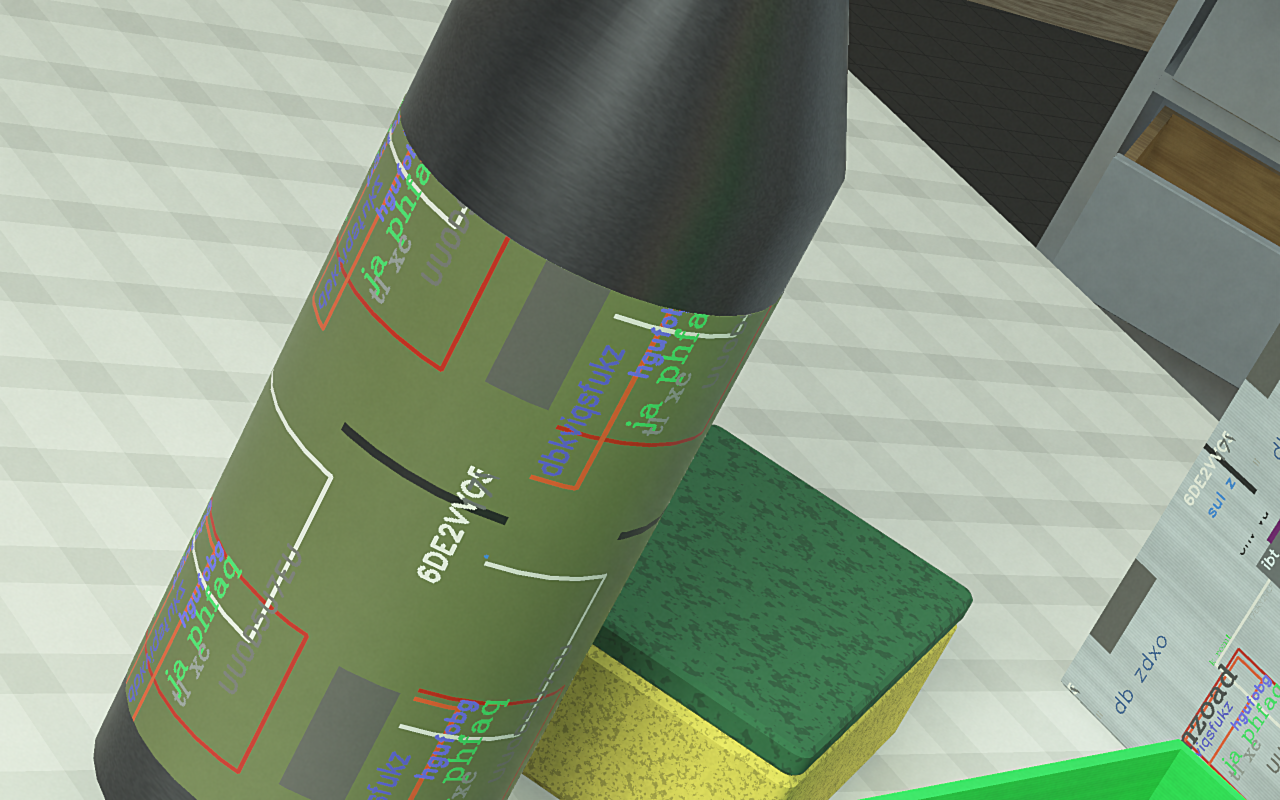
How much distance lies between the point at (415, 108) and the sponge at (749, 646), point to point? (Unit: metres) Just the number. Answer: 0.158
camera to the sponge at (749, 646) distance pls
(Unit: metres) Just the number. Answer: 0.700
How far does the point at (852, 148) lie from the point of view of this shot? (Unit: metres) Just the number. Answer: 1.075
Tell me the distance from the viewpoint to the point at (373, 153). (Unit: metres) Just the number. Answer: 0.915
